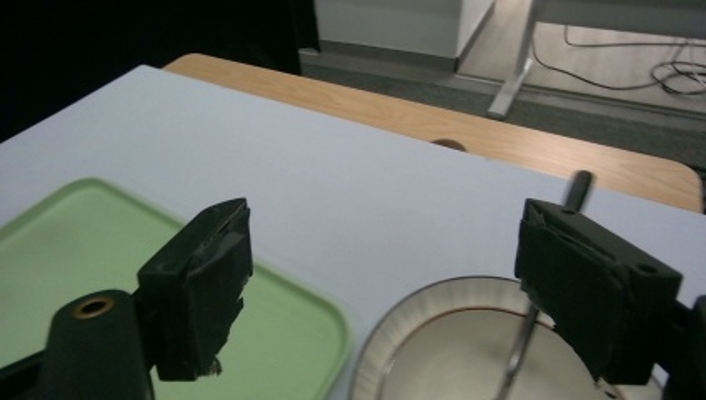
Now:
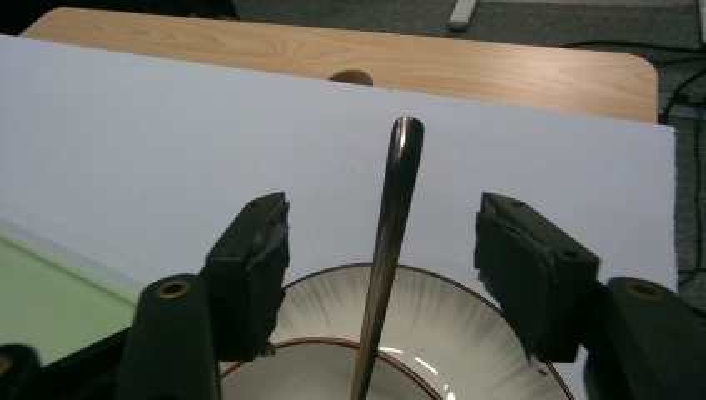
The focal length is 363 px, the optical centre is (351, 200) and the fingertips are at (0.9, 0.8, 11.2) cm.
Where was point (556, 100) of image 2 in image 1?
[620, 187]
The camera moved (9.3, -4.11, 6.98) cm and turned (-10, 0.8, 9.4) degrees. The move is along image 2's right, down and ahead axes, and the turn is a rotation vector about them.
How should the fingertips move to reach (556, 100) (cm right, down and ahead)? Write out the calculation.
Same point in image 1: (620, 187)
Lens distortion: small
With the camera's turn undone = (620, 187) rotated by (10, -0.8, -9.4) degrees = (610, 78)
Parallax in x = 610 - 556 = 54 px
Pixels from centre = 610 - 351 = 259 px
Depth = (focal length · move right - pixels from centre · move ahead) / parallax = (363 · 9.3 - 259 · 6.98) / 54 = (3375.9 - 1807.82) / 54 = 1568.08 / 54 = 29.0 cm
Right of the camera ≈ 16.6 cm
Down from the camera ≈ -8.1 cm
Offset = (right, down, depth) - fingertips = (16.6, -8.1, 29.0) - (0.9, 0.8, 11.2) = (15.7, -8.9, 17.8) cm
Between the fingers? no
